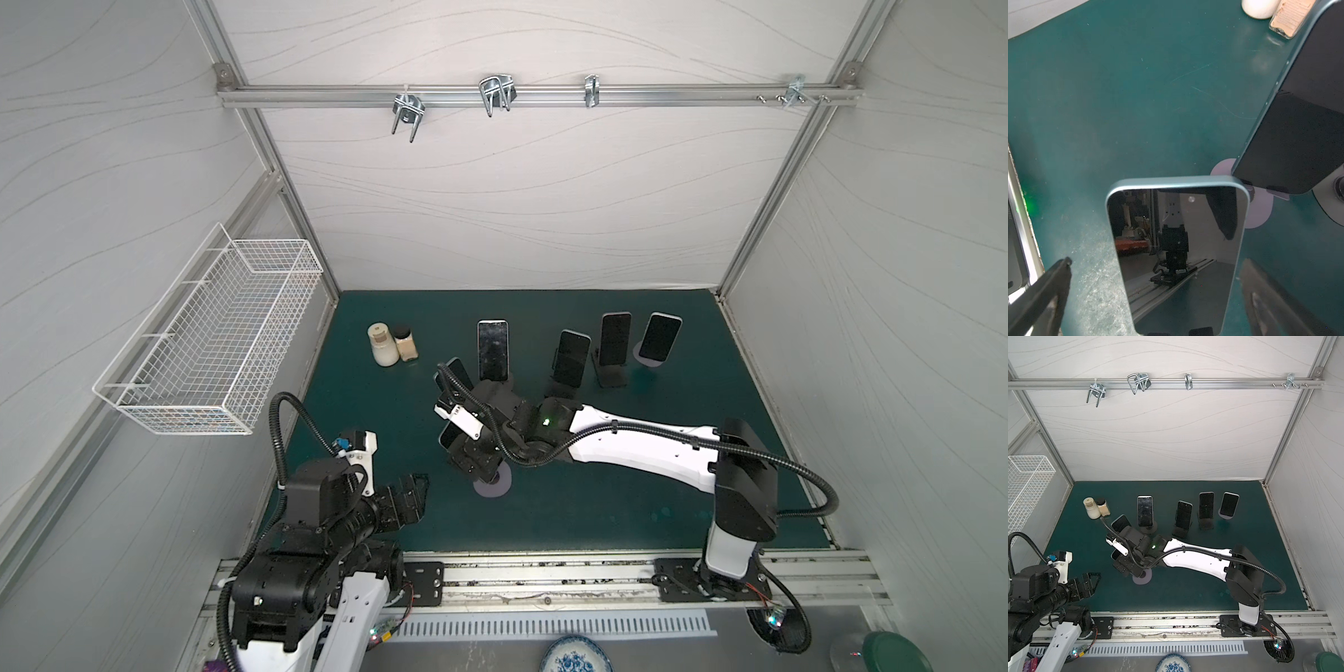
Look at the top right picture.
the phone at pixel <1177, 247> from gripper fingertips: 1.9 cm.
